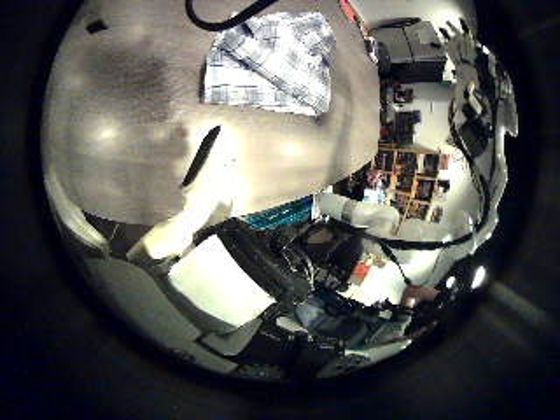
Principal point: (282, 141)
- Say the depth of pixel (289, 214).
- 431 mm.
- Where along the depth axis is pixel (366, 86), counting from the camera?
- 612 mm.
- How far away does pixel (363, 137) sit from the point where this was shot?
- 585 mm.
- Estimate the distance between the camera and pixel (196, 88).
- 166 mm.
